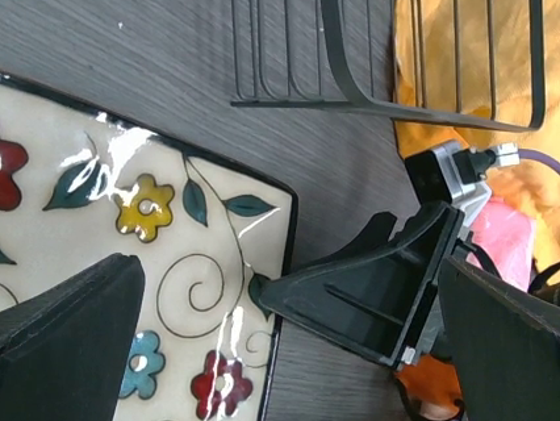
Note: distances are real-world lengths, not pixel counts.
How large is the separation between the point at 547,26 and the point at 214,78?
0.301 m

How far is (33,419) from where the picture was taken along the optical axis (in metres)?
0.090

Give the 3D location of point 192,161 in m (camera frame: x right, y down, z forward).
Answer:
(-0.047, -0.027, 0.282)

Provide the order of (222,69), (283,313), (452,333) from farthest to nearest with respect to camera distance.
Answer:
1. (222,69)
2. (283,313)
3. (452,333)

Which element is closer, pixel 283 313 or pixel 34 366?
pixel 34 366

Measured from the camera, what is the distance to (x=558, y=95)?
16.54 inches

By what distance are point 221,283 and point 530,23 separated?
1.025 ft

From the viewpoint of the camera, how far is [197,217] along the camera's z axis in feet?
0.952

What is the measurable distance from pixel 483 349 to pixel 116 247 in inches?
7.54

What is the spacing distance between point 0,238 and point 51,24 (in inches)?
4.04

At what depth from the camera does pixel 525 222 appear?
543mm

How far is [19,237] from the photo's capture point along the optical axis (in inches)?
8.89

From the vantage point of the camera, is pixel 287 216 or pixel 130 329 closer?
pixel 130 329

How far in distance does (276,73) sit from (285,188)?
8.1cm

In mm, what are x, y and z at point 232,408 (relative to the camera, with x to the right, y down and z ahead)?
(-28, 116, 304)

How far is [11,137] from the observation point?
224 mm

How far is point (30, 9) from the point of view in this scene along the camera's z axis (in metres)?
0.237

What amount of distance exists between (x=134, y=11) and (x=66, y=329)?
0.218m

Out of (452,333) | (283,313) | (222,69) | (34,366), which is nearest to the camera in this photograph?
(34,366)

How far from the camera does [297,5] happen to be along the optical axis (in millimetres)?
359

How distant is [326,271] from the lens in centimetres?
29.0

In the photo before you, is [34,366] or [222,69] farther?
[222,69]

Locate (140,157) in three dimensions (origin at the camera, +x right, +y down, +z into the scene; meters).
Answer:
(-0.070, -0.027, 0.262)
